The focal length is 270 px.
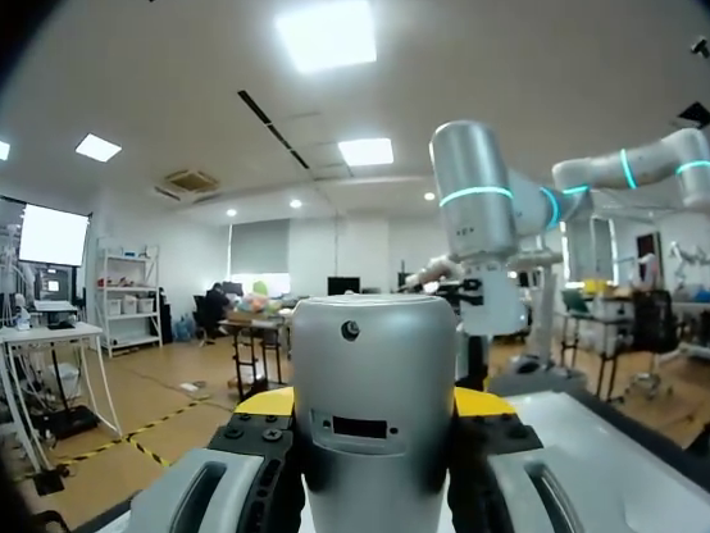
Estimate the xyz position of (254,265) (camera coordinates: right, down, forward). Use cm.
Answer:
(-197.9, -2.0, 508.9)

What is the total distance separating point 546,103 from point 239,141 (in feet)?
10.61

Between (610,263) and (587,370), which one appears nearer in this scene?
(587,370)

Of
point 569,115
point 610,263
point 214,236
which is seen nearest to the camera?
point 569,115

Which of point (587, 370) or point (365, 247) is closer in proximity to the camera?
point (587, 370)

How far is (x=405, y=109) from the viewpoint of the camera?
2254mm

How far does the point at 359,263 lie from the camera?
4.87m

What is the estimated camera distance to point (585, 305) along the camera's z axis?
1604mm

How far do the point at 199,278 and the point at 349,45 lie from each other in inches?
193.03

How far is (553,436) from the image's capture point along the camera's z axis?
0.848 ft

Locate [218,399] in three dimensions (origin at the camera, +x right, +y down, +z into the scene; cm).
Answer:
(-126.7, 117.9, 203.1)

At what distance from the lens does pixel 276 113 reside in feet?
7.41

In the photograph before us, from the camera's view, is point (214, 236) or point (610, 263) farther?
point (214, 236)

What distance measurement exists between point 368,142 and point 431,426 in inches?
125.48

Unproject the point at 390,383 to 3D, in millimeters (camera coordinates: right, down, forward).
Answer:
(9, 30, 64)

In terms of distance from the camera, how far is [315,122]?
2.47 m

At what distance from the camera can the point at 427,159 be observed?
3.26 meters

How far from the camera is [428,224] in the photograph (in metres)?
4.79

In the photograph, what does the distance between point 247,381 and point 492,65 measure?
342.6 cm

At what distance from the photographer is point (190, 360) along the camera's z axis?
3.09 m

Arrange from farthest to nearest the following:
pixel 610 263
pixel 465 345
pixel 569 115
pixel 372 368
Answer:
pixel 610 263, pixel 569 115, pixel 465 345, pixel 372 368

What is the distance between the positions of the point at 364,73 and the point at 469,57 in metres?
0.84

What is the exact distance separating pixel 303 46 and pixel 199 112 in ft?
4.26
